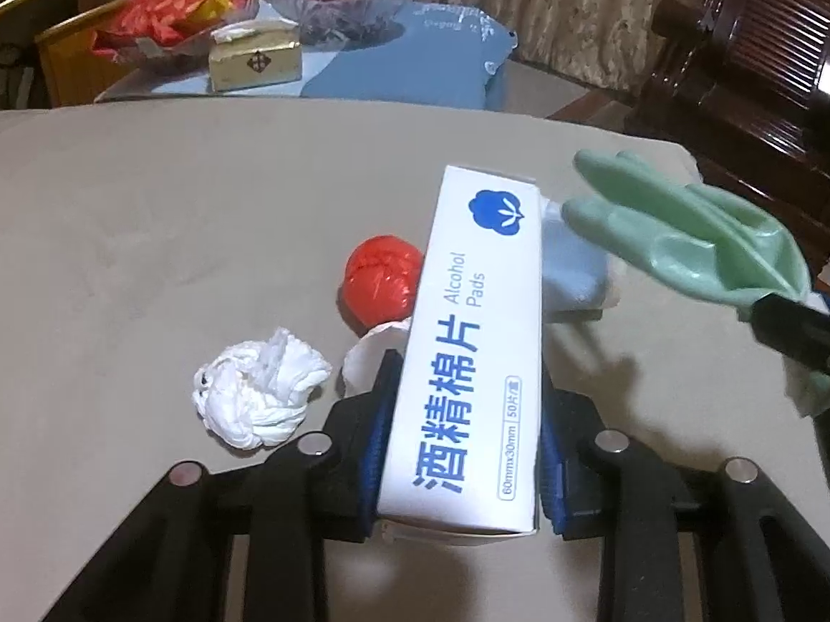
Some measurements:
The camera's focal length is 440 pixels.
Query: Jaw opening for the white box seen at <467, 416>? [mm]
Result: ~30 mm
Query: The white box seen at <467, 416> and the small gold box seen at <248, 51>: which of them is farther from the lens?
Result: The small gold box
